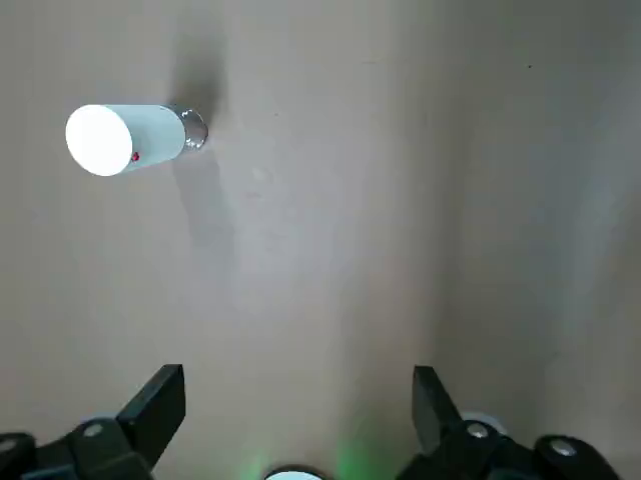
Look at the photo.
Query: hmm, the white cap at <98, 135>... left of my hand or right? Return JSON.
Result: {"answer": "left"}
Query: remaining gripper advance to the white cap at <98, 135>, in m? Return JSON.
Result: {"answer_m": 0.186}
